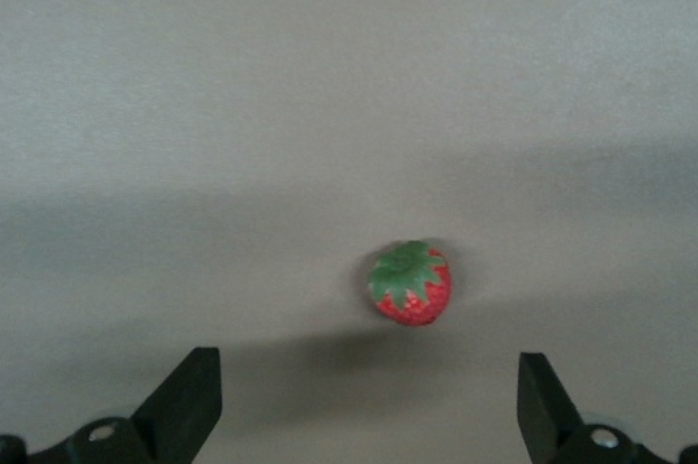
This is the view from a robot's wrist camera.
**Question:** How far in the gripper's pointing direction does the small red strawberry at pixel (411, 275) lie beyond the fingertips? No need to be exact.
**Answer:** In the gripper's forward direction, the gap from the tips to the small red strawberry at pixel (411, 275) measures 3 centimeters.

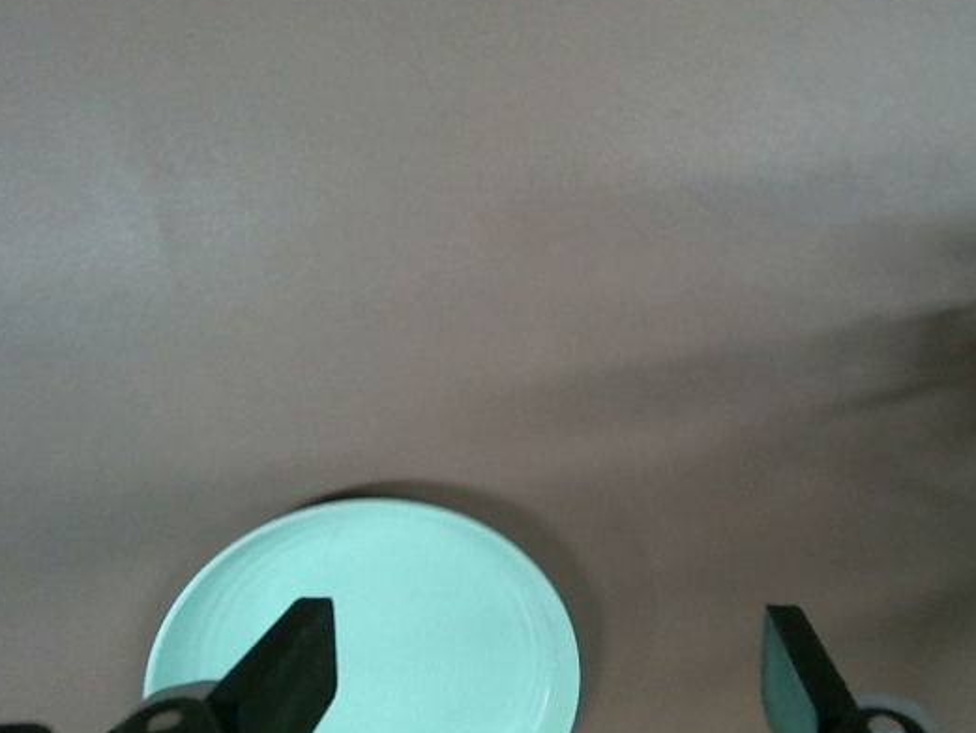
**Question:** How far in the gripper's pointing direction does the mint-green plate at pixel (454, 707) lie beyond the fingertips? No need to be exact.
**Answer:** In the gripper's forward direction, the gap from the tips to the mint-green plate at pixel (454, 707) measures 20 centimeters.

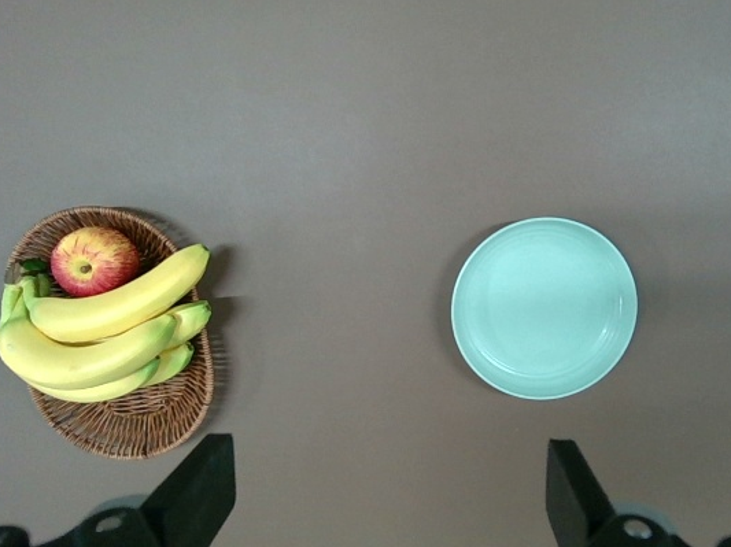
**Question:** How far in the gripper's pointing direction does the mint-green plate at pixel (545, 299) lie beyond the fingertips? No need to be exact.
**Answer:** In the gripper's forward direction, the gap from the tips to the mint-green plate at pixel (545, 299) measures 42 centimeters.

